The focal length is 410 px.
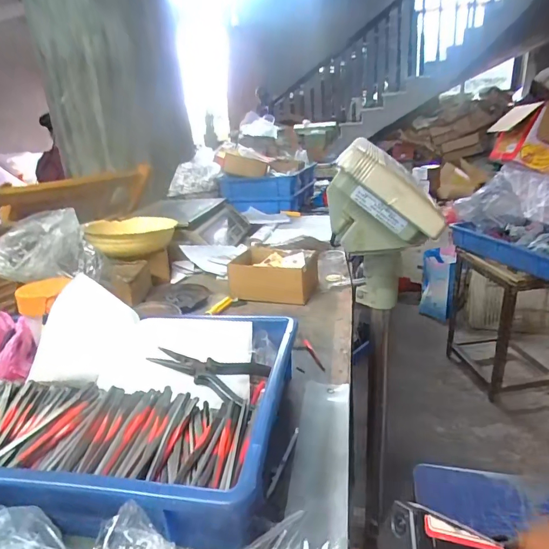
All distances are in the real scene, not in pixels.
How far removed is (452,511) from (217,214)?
37.19 inches

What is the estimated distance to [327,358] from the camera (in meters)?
0.559

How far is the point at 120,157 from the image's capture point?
1.296 metres

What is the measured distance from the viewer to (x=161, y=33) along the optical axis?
1176 mm

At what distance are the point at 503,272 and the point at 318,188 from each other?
779 millimetres

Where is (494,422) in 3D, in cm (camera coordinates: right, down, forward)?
(70.1, 47.0, 128.9)

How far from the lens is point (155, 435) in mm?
359

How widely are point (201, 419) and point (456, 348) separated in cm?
145.7

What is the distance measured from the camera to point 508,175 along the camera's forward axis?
168.7cm

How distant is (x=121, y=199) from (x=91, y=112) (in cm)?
33.5

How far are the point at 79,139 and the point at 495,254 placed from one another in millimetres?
1381

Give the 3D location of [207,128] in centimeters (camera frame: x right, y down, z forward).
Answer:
(-39.9, -87.5, 242.5)

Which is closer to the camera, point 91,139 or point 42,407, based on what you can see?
point 42,407

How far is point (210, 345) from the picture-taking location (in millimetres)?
517

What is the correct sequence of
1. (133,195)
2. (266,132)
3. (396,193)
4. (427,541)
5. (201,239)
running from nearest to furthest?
(427,541) → (396,193) → (201,239) → (133,195) → (266,132)

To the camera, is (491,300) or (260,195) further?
(491,300)

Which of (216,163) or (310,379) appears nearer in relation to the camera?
(310,379)

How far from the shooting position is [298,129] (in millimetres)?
2358

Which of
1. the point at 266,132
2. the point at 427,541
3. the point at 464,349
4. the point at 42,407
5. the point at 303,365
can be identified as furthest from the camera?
the point at 266,132

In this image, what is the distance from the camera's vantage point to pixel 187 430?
372 mm

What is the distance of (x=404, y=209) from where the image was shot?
1.613ft

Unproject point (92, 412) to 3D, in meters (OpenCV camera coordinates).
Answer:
(-0.176, 0.132, 0.390)

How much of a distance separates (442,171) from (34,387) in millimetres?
2690
